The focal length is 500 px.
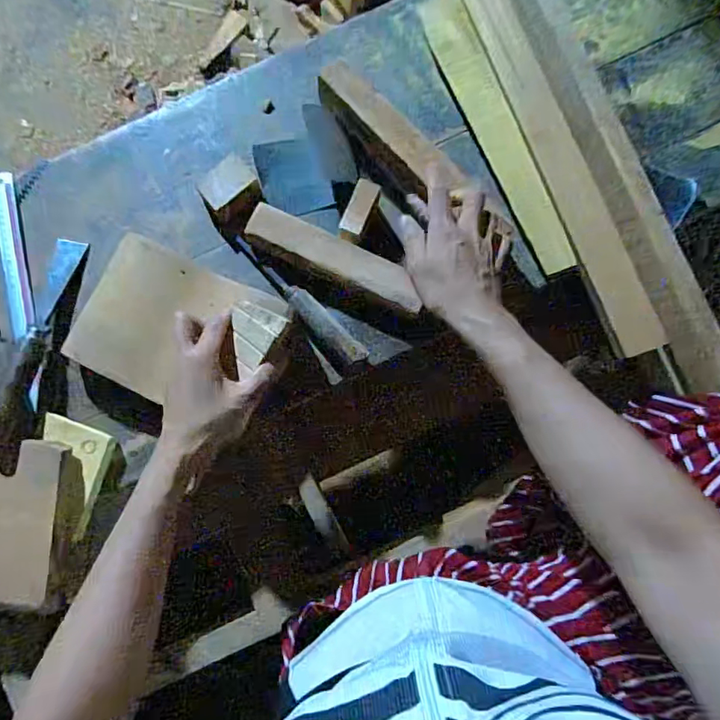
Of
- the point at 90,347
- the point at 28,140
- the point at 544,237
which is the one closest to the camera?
the point at 90,347

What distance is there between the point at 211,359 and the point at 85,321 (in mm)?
225

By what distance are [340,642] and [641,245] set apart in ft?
1.672

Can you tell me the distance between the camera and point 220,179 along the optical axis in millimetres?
593

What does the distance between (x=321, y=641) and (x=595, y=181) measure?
55.6 centimetres

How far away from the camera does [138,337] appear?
554 millimetres

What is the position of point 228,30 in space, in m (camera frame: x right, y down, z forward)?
(-0.383, -0.933, 1.482)

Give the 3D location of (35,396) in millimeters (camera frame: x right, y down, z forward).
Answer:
(-385, 44, 558)

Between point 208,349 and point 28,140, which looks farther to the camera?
point 28,140

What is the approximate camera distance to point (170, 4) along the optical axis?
58.88 inches

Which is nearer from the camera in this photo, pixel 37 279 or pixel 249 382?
pixel 249 382

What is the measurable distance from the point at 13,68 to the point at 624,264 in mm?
1692

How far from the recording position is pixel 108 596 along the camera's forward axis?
32.3 cm

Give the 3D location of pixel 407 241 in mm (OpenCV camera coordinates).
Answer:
(41, -106, 470)

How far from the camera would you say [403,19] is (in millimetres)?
679

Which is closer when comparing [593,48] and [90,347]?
[90,347]

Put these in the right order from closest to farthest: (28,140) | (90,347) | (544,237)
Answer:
(90,347) → (544,237) → (28,140)

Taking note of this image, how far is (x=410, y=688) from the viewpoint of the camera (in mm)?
228

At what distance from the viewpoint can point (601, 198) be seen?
23.05 inches

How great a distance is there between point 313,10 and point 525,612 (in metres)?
1.519

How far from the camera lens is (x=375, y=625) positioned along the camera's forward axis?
392mm

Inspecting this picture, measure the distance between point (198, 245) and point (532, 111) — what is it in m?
0.421

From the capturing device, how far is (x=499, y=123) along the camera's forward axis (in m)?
0.624
